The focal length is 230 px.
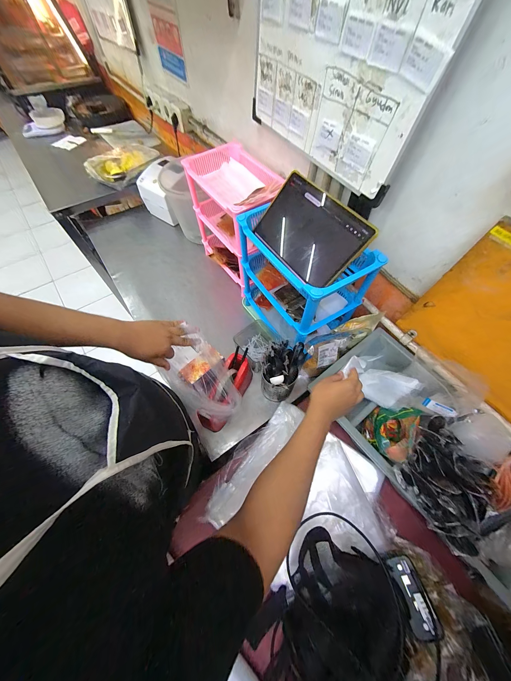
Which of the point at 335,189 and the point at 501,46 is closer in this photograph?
the point at 501,46

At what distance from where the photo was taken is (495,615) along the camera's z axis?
0.414m

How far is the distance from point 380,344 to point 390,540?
441mm

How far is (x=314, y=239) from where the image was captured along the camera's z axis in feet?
1.608

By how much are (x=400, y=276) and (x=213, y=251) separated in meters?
0.642

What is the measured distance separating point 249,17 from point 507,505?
47.31 inches

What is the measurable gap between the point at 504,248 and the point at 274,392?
51.2 centimetres

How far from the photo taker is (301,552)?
17.02 inches

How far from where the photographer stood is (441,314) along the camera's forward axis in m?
0.518

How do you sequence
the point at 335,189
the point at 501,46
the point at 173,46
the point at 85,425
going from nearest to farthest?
the point at 85,425
the point at 501,46
the point at 335,189
the point at 173,46

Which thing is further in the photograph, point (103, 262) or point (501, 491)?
point (103, 262)

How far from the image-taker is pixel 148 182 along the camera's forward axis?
3.141 ft

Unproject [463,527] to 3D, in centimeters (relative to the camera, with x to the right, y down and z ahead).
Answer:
(35.9, 32.3, 39.8)

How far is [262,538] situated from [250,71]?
1073 millimetres

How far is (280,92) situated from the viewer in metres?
0.553

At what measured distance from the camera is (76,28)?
131.8 cm

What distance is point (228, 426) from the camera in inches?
25.31

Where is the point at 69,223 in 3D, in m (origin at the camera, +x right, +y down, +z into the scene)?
(-0.809, -0.508, 1.004)

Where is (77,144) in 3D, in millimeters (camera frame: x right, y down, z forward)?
(-960, -1057, 1247)

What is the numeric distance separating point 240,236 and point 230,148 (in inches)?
12.90

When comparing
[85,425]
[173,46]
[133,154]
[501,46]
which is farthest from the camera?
[133,154]

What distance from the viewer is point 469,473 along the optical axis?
0.457m
